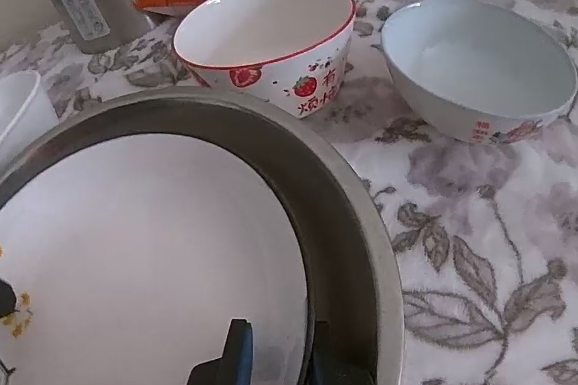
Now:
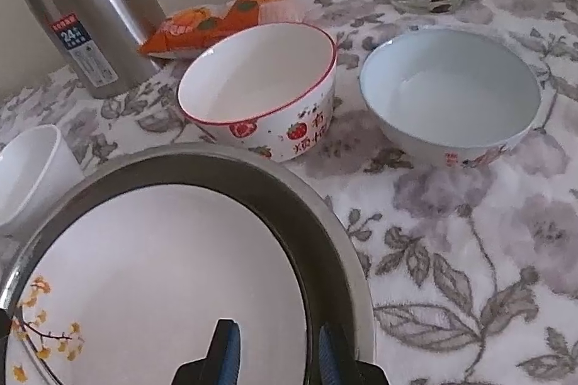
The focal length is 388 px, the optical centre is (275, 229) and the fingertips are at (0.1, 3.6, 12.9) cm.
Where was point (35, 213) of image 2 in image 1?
[1, 162]
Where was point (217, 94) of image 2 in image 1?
[219, 41]
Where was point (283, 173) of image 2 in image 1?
[292, 125]
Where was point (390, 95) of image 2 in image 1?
[413, 59]
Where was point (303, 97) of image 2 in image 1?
[316, 47]
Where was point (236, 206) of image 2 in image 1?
[234, 159]
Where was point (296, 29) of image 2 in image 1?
out of view
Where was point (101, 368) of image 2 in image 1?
[52, 347]
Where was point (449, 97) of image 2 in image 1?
[478, 68]
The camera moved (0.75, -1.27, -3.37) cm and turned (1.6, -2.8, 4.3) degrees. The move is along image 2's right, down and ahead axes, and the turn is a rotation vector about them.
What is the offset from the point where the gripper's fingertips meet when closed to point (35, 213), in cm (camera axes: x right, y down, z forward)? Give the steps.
Match in image 1: (1, 162)
Lens distortion: too large to triangulate
Depth ≈ 26.4 cm
Right of the camera ≈ -18.9 cm
Down from the camera ≈ -1.3 cm
Offset = (right, down, depth) − fingertips = (-18.9, -1.3, 26.4) − (0.1, 3.6, 12.9) = (-19.0, -4.9, 13.5) cm
Between the fingers? no
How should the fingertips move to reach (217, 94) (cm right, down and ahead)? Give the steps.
Match in image 1: (219, 41)
Lens distortion: too large to triangulate
Depth ≈ 29.0 cm
Right of the camera ≈ -4.5 cm
Down from the camera ≈ -10.7 cm
Offset = (right, down, depth) − fingertips = (-4.5, -10.7, 29.0) − (0.1, 3.6, 12.9) = (-4.6, -14.3, 16.1) cm
Between the fingers? no
